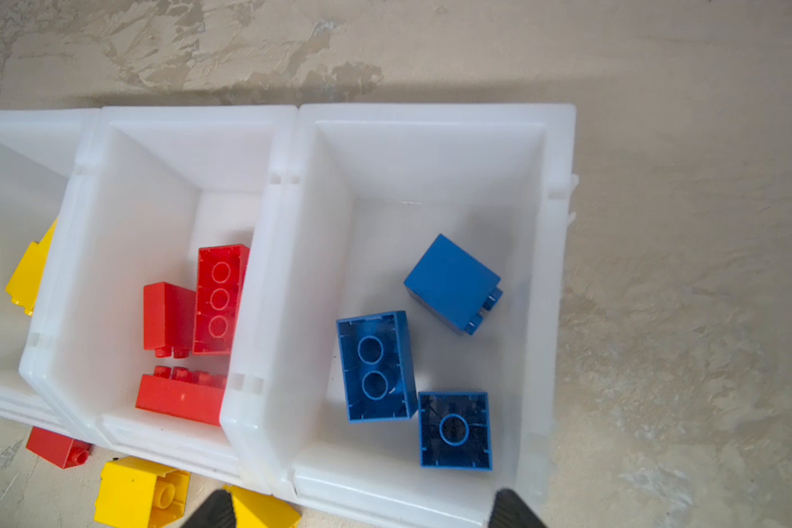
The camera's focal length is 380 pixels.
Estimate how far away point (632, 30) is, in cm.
22.8
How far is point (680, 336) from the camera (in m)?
0.196
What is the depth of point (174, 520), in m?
0.246
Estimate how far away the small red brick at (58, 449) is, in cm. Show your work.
True span ≈ 4.3 cm
Edge pixels: (28, 440), (87, 459)
Apparent span = √((87 - 28)² + (459 - 440)²) = 62 px
Depth = focal length · true span / apparent span = 380 · 4.3 / 62 = 26.4 cm
